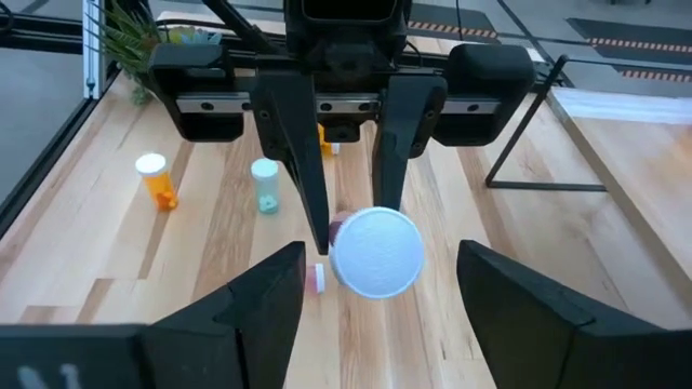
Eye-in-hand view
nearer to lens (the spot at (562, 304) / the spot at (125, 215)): spot at (562, 304)
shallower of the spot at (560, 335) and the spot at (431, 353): spot at (560, 335)
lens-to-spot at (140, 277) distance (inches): 12.7
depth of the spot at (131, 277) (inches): 12.6
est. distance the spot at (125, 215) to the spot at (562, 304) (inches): 15.9
